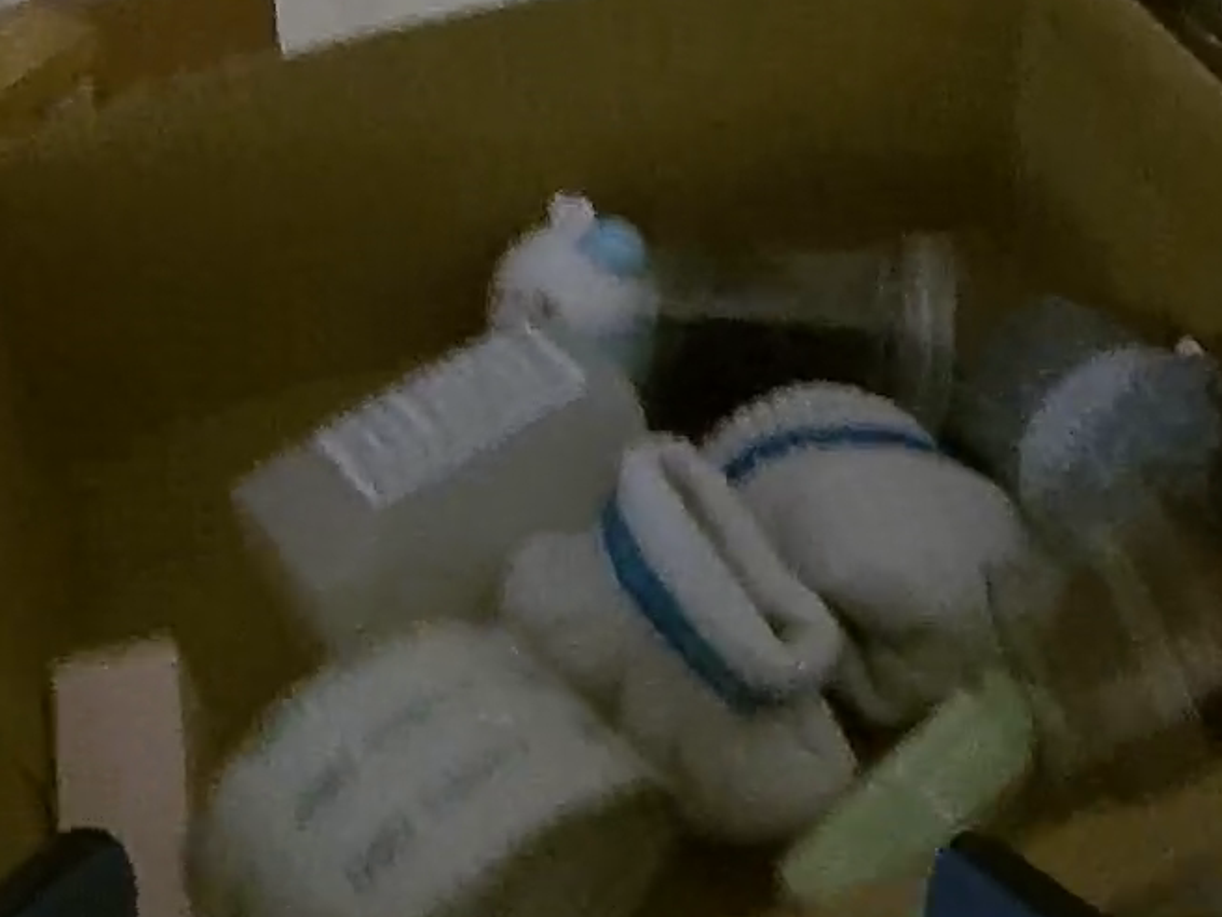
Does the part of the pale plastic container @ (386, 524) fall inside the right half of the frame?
no
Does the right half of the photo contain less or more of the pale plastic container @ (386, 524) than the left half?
less
